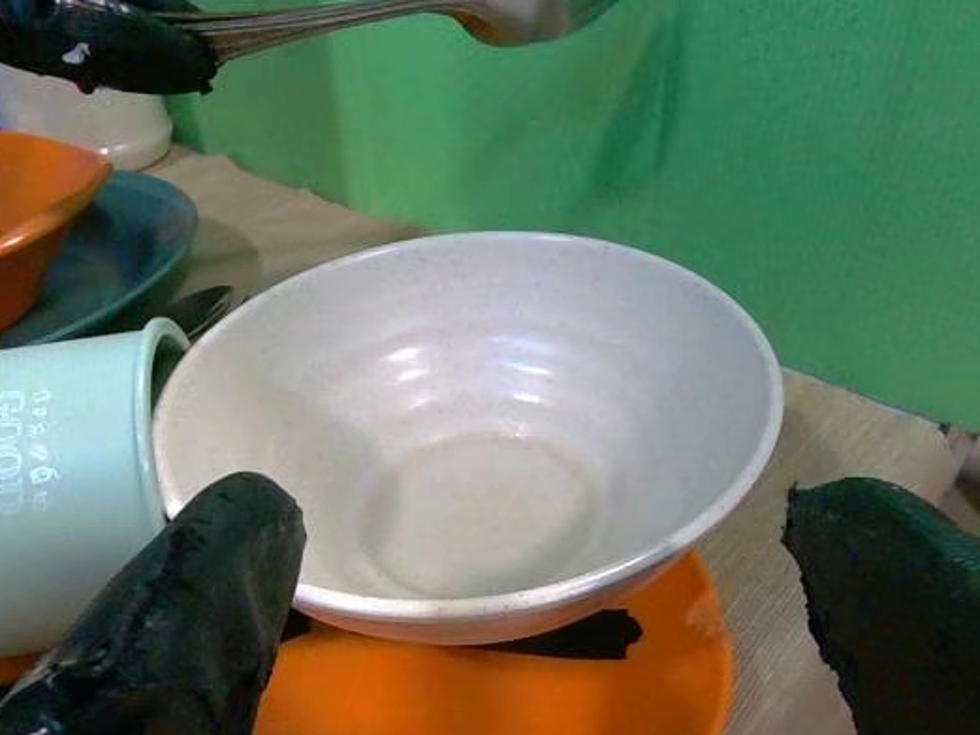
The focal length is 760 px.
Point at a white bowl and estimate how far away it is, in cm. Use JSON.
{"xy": [463, 442], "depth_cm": 23.5}
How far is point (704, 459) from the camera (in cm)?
18.5
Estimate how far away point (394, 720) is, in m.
0.18
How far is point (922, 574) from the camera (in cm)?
7.5
